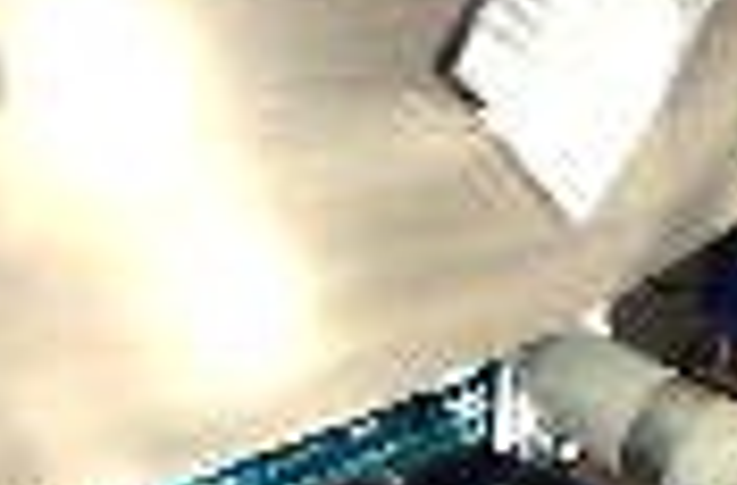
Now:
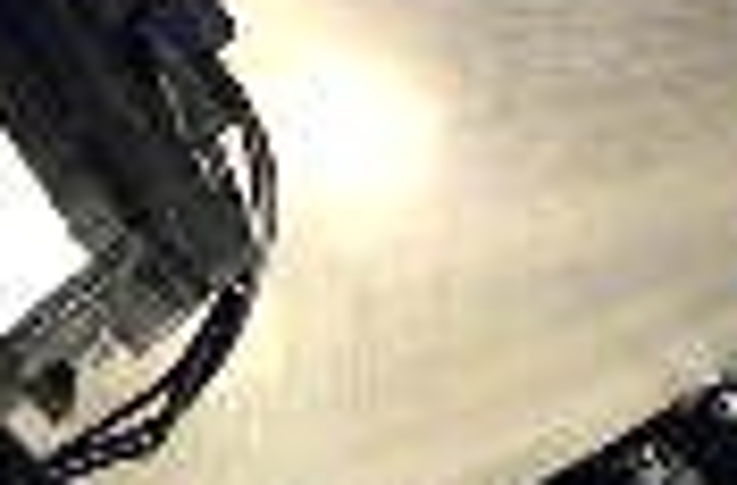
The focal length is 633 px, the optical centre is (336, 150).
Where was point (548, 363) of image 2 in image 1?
[237, 292]
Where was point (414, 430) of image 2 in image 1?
[130, 324]
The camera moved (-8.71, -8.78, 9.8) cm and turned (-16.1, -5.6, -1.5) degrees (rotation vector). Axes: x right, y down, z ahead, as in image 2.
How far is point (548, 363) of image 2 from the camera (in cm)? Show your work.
Match in image 1: (237, 292)
Lens distortion: too large to triangulate
Depth: about 19.6 cm
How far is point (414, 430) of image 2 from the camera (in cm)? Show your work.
Match in image 1: (130, 324)
Lens distortion: too large to triangulate
Depth: about 18.1 cm
